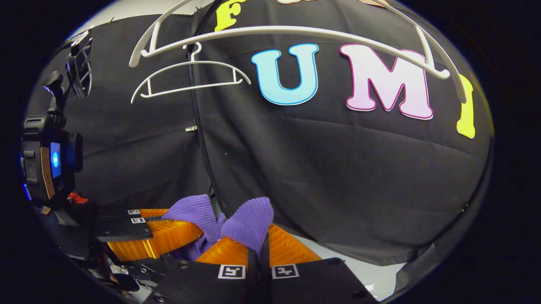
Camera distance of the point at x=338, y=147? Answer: 21.6 in
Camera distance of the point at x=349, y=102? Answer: 18.0 in
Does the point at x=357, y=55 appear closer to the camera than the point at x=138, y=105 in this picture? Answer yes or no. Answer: yes
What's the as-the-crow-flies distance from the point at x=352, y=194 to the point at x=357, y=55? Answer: 23.5 in
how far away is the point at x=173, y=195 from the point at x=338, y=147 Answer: 38.7 in
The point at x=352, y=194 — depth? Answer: 22.9 in
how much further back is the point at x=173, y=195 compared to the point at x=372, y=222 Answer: 11.1 in
